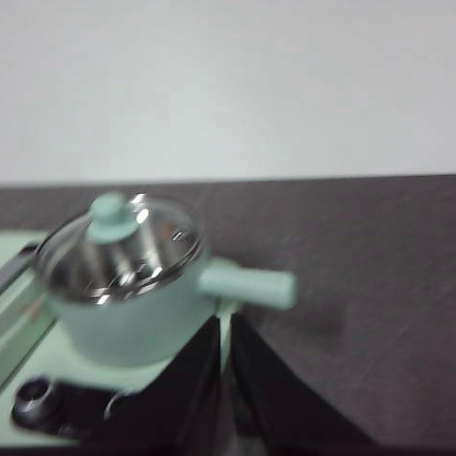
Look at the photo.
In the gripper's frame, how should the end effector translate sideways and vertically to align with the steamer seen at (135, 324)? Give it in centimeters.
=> 7.3cm to the left, then 13.2cm down
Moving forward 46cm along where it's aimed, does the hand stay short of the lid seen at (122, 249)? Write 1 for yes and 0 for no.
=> 0
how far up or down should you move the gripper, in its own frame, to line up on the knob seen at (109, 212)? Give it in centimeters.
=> 5.2cm down
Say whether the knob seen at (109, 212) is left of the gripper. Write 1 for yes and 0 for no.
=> 1
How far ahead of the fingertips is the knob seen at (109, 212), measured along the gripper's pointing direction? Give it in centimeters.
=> 25.0cm
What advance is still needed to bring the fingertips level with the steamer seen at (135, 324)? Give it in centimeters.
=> 19.8cm
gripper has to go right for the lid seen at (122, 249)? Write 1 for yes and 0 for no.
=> 0
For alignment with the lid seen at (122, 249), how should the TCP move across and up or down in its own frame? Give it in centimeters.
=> 9.0cm to the left, then 8.5cm down
